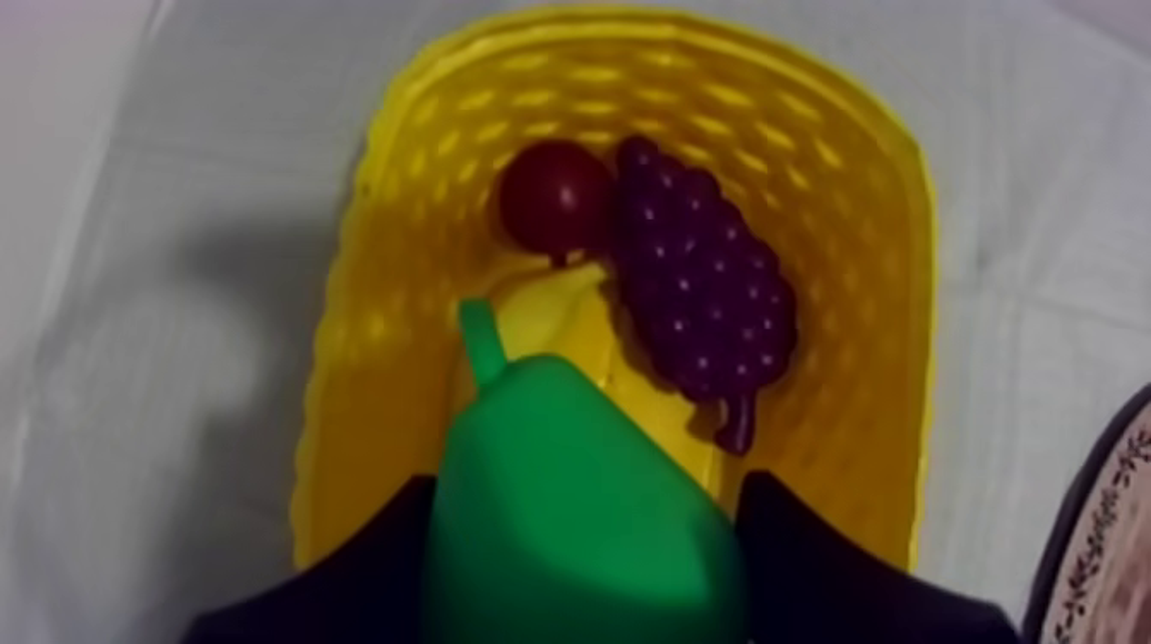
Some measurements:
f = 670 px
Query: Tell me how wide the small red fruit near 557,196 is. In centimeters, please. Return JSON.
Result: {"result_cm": 4.7}
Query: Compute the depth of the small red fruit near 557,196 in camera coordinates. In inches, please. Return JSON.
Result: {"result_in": 10.8}
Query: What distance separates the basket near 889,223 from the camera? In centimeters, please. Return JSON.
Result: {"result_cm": 21.5}
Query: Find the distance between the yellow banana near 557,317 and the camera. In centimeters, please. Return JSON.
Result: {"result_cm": 28.4}
